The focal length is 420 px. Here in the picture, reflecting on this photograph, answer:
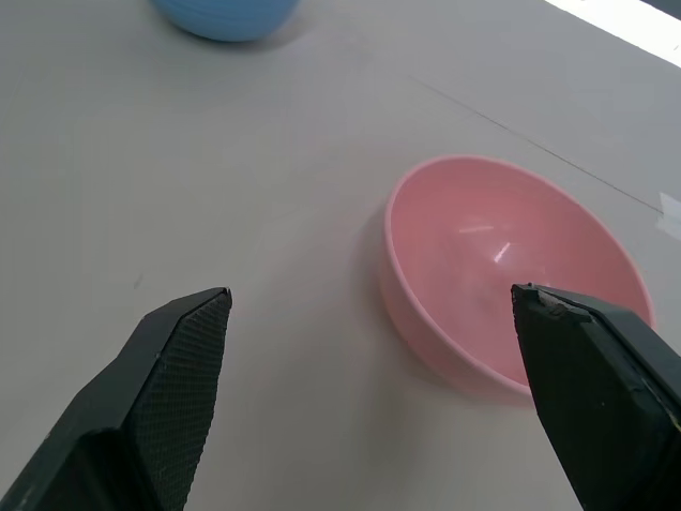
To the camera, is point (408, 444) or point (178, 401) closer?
point (178, 401)

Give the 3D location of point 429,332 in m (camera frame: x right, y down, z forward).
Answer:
(0.036, 0.031, 0.173)

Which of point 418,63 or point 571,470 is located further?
point 418,63

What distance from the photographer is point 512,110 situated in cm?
39.5

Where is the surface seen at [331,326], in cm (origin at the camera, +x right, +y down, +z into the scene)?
(-0.5, 3.5, 20.9)

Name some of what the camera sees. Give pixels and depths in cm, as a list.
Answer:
- pink bowl [511, 271]: 25.2 cm

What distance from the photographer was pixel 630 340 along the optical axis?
6.7 centimetres

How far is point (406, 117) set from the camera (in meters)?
0.339

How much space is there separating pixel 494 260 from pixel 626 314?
0.186 m

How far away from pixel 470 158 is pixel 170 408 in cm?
21.2

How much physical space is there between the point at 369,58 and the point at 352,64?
2.5 cm

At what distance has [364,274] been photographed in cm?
23.3

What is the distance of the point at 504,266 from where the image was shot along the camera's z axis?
254 mm

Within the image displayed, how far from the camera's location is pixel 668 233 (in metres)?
0.347

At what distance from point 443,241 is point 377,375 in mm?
94

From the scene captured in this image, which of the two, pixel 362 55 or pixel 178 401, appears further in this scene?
pixel 362 55

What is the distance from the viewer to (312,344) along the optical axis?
0.200 m

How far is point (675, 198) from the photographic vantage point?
0.383 m
